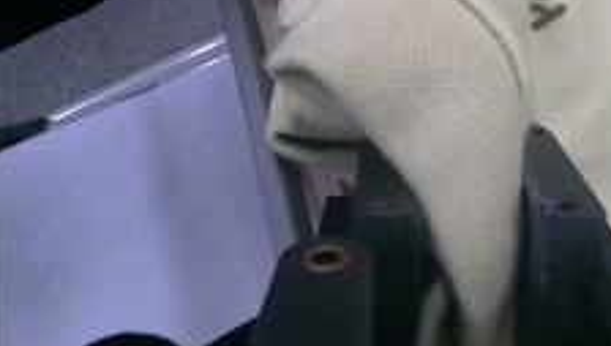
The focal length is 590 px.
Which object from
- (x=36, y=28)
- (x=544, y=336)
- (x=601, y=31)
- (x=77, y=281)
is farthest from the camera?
(x=36, y=28)

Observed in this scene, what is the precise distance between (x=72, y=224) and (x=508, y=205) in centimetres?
18.9

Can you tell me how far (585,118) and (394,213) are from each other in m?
0.078

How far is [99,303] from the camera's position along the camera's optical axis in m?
0.213

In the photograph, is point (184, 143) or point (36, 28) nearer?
point (184, 143)

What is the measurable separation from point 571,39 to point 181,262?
0.142 metres

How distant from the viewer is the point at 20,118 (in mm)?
1244

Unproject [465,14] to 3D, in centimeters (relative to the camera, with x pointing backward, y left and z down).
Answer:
(-7.9, -2.2, -2.2)

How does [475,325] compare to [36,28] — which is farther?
[36,28]

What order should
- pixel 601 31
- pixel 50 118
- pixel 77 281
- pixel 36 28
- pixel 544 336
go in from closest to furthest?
pixel 544 336 → pixel 601 31 → pixel 77 281 → pixel 36 28 → pixel 50 118

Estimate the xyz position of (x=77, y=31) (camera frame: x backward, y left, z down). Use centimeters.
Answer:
(-128.3, 46.1, -29.5)

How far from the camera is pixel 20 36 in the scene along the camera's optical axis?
1.096m

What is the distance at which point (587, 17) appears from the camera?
0.465ft

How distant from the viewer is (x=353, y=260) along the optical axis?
73mm

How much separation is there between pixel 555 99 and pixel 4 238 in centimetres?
20.4

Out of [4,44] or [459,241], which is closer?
[459,241]

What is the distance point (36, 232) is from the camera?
0.236 m

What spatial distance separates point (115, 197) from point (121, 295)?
3.7 cm

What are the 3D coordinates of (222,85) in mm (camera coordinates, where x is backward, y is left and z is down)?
(-232, 31, -34)

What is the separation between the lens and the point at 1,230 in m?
0.242

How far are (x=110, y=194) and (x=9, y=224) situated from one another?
0.042m

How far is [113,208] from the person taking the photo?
0.227m

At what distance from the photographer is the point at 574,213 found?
0.072 metres
